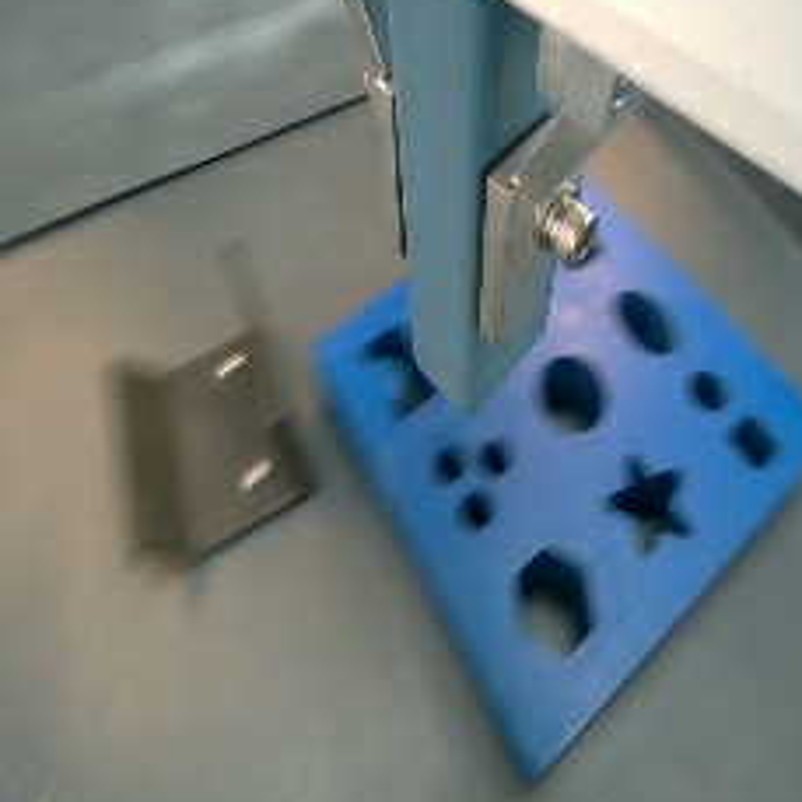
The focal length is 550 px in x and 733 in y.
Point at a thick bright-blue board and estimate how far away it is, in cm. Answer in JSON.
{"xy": [642, 443], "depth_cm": 31.8}
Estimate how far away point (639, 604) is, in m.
0.28
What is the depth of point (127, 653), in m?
0.33
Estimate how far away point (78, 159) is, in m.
0.50
